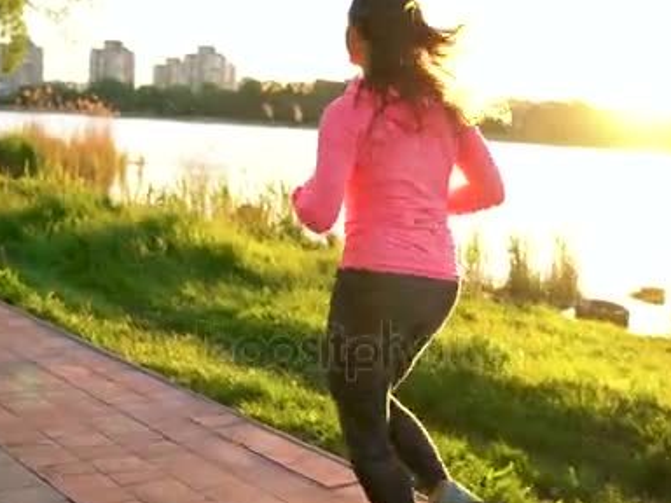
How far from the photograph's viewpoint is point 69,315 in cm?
805

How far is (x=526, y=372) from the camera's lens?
751 cm

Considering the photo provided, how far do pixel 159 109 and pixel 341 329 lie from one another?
4413cm

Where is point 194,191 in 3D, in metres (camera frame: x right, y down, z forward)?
(-1.96, -0.84, 16.01)

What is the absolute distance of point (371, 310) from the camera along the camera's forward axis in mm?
3151

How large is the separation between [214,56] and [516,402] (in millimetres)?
29387

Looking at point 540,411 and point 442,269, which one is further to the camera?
point 540,411

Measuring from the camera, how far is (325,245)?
47.9ft

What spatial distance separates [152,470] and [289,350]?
321cm

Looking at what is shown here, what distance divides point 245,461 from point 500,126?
5.98 feet

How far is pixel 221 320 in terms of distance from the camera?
342 inches

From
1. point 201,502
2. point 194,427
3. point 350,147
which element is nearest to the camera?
point 350,147

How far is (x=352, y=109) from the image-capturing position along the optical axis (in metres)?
3.05

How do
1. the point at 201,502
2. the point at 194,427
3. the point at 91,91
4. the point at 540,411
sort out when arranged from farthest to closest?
1. the point at 91,91
2. the point at 540,411
3. the point at 194,427
4. the point at 201,502

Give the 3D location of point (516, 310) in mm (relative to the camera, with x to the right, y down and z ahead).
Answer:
(1805, 584, 11461)

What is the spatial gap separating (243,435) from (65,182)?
1235cm

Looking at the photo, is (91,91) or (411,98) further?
(91,91)

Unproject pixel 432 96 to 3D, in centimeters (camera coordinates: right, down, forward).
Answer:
(27, -43, 316)

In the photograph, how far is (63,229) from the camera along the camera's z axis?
40.4 feet

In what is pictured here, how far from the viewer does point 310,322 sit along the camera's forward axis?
8624 mm

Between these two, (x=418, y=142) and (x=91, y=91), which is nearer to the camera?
(x=418, y=142)

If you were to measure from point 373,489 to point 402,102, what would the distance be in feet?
3.56

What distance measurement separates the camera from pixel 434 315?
126 inches
